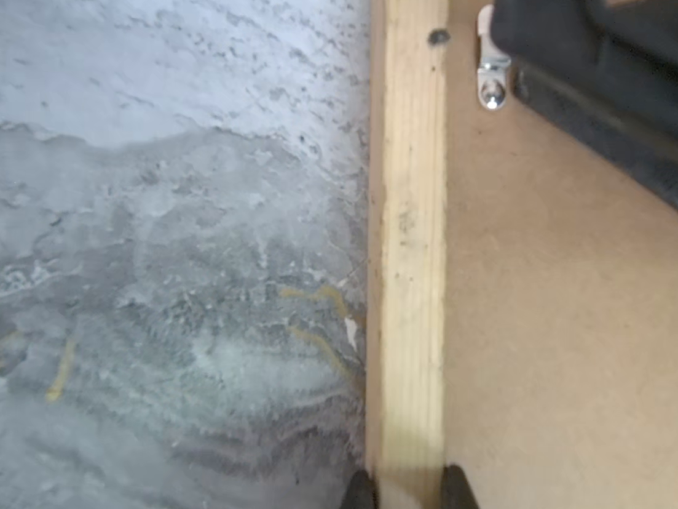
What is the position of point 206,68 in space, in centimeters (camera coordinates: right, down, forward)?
(-3.0, -4.1, 10.4)

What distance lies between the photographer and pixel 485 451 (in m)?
0.10

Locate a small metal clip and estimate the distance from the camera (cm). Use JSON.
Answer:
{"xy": [493, 74], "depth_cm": 10.2}

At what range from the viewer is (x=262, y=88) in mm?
105

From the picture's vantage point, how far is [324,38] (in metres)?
0.11

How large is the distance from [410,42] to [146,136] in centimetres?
6.3

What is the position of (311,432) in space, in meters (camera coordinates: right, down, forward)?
(-0.006, 0.041, 0.105)

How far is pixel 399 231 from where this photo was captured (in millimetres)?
84

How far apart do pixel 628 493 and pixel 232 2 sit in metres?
0.15

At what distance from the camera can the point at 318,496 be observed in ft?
0.34

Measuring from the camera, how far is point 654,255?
0.10m

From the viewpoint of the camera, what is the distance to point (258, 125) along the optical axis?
0.10m

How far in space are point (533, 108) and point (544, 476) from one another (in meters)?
0.09

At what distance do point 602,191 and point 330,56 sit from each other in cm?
7.8

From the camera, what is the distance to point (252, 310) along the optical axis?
104mm
